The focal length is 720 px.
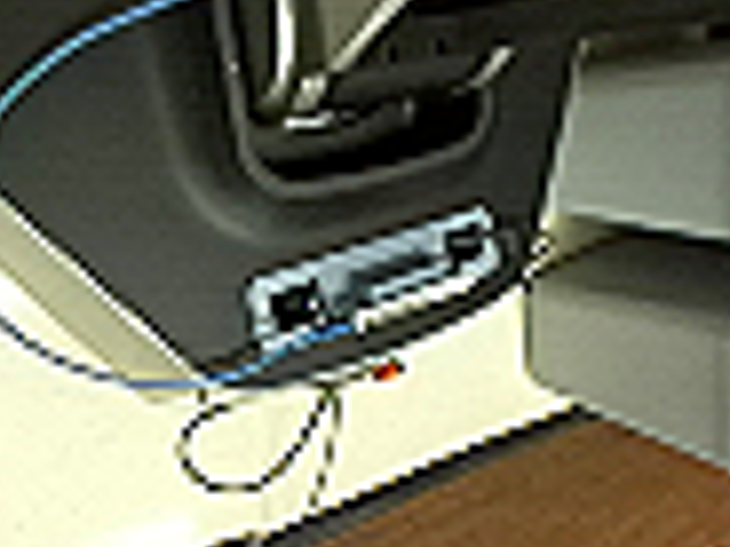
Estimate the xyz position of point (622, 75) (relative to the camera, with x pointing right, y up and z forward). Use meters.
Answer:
(0.330, 0.255, 0.918)

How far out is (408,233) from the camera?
0.546 metres

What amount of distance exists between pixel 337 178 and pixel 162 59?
0.428 ft

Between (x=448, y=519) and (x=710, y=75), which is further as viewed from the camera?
(x=448, y=519)

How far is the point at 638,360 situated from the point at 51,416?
740 millimetres

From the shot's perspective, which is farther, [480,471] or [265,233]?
[480,471]

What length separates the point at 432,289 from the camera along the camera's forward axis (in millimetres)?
522

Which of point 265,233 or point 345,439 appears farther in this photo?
point 345,439

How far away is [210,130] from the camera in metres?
0.432

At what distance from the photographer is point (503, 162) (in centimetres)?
60.4

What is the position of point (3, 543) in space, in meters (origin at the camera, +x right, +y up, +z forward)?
(-0.383, -0.287, 0.768)

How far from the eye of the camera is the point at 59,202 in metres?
0.405

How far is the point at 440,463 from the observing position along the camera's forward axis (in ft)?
3.611

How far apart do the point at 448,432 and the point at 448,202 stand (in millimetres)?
610

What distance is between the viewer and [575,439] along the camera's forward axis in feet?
4.175

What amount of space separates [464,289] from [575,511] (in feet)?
2.994

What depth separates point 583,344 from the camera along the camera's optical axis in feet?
3.482
